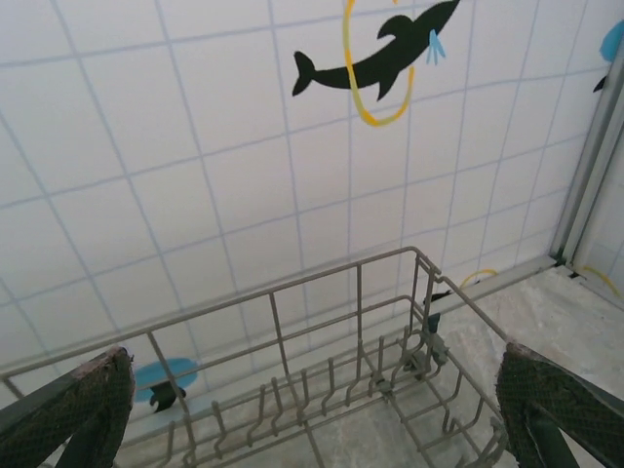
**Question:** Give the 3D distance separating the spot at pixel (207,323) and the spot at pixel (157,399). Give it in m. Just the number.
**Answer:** 0.120

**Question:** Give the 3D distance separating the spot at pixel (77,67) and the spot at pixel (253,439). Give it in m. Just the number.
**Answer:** 0.364

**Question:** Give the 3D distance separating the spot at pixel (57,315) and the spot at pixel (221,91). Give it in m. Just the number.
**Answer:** 0.256

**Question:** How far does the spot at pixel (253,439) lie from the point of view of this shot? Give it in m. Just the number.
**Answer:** 0.388

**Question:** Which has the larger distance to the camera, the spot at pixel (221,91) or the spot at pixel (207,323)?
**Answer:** spot at pixel (207,323)

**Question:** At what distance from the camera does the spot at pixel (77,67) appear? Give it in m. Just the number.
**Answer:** 0.268

